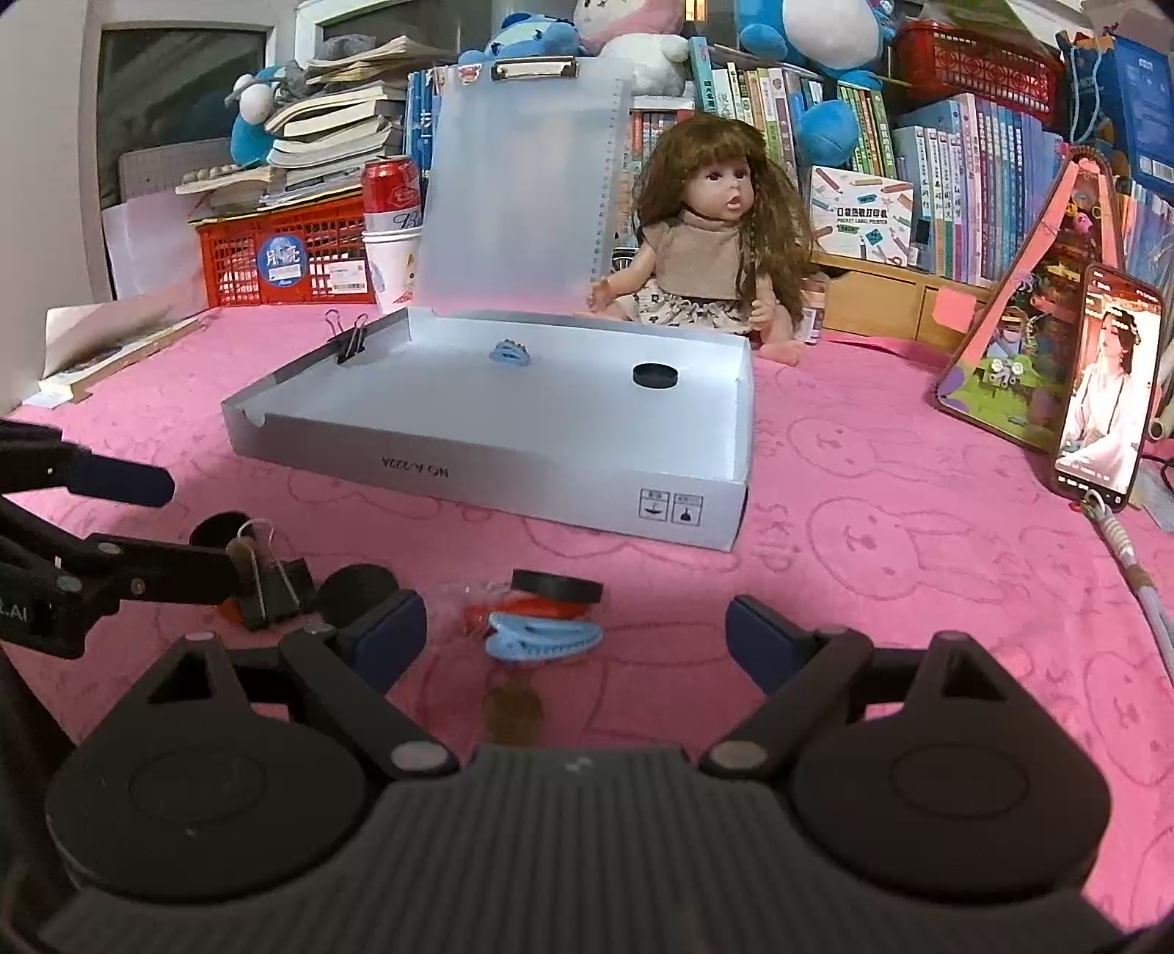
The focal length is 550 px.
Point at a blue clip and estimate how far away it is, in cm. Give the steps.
Position in the image: (519, 637)
Opposite edges: (490, 635), (593, 647)
Size in the image = √((593 - 490)² + (647 - 635)²) = 104 px
True size ≈ 3.6 cm
Distance from the camera = focal length × true size / size in the image = 550 × 3.6 / 104 = 19.0 cm
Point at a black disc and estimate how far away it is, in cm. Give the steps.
Position in the image: (556, 588)
Opposite edges: (512, 580), (602, 596)
Size in the image = √((602 - 512)² + (596 - 580)²) = 91 px
True size ≈ 3.3 cm
Distance from the camera = focal length × true size / size in the image = 550 × 3.3 / 91 = 19.9 cm
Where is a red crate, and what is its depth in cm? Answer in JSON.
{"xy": [328, 230], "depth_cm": 61.4}
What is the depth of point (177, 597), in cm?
13.5
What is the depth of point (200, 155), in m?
0.616
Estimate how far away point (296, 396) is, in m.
0.342
